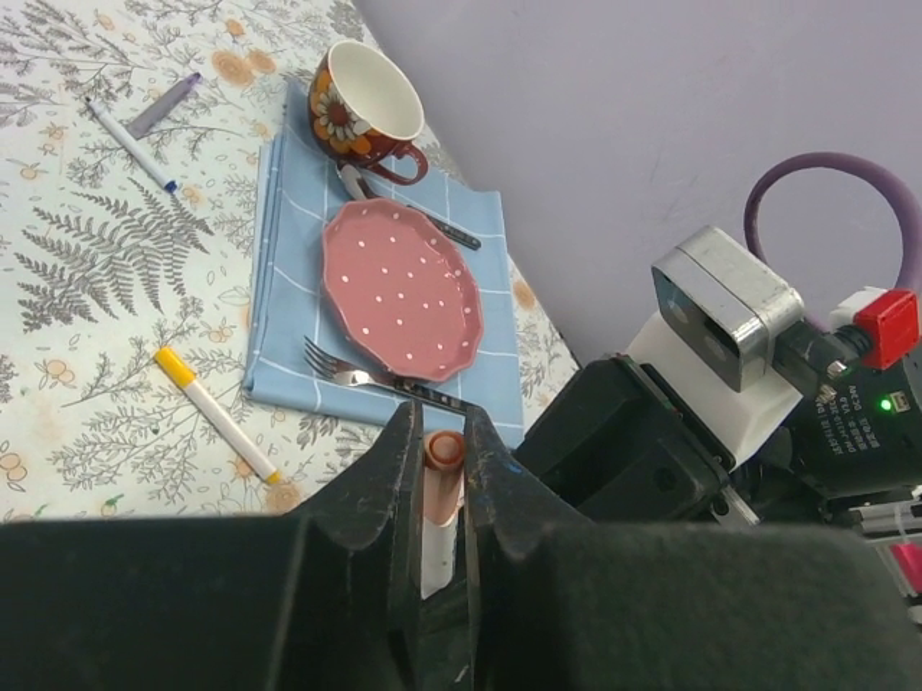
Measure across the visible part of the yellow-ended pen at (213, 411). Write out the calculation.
Actual size: about 12.3 cm
Edges: (159, 350), (277, 482)
Apparent size = sqrt((277 - 159)^2 + (482 - 350)^2) = 177 px
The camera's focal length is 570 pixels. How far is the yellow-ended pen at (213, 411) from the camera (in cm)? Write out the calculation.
Depth = focal length * actual size / apparent size = 570 * 12.3 / 177 = 39.6 cm
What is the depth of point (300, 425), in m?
0.45
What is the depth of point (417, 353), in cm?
54.6
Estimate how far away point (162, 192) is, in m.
0.44
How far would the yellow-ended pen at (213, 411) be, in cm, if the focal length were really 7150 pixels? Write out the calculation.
Depth = focal length * actual size / apparent size = 7150 * 12.3 / 177 = 496.9 cm
